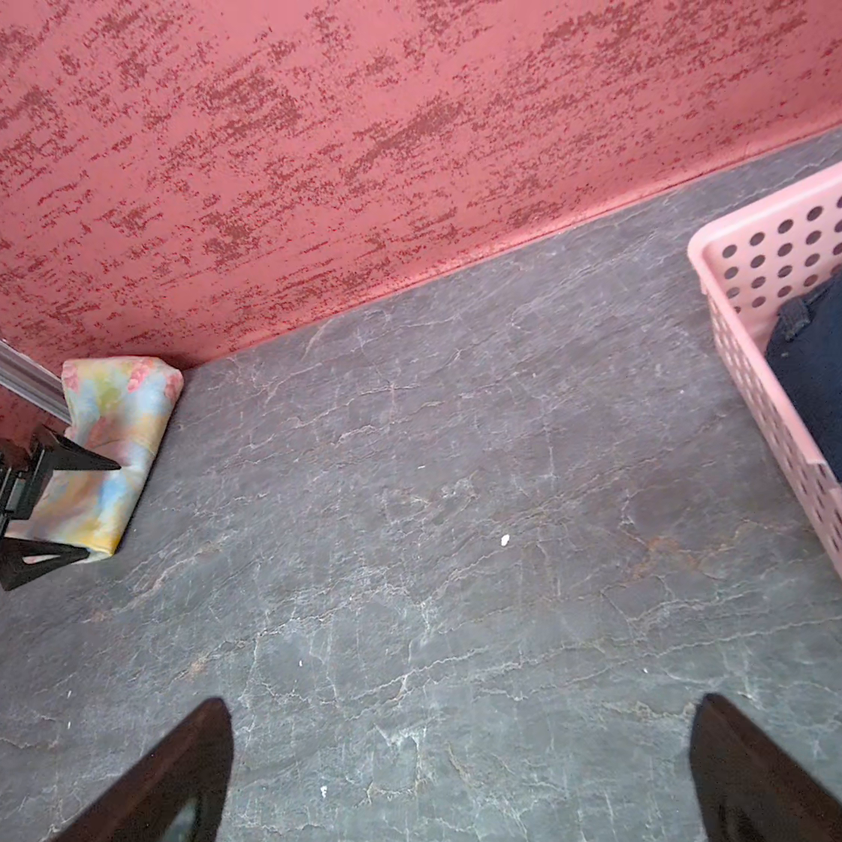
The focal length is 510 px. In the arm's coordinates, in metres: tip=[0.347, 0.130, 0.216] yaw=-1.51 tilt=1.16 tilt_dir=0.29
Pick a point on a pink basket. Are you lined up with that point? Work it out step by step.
Pink basket: at (765, 251)
Where the gripper would land if lowered vertically: (652, 804)
Gap right in the image ~ 0.128 m
Gap up in the image ~ 0.242 m
Image right, in the arm's axes = (cos(yaw), sin(yaw)) = (cos(-1.51), sin(-1.51)) = (0.061, -0.998)
Image up, in the arm's axes = (-sin(yaw), cos(yaw)) = (0.998, 0.061)
Move = gap right * image right + gap up * image up = 0.128 * (0.061, -0.998) + 0.242 * (0.998, 0.061) = (0.249, -0.113) m
New position = tip + move = (0.347, 0.130) + (0.249, -0.113) = (0.596, 0.017) m
Length of the move = sqrt(0.249**2 + (-0.113)**2) = 0.273 m
Lined up (within 0.02 m)? 0.273 >= 0.02, so no
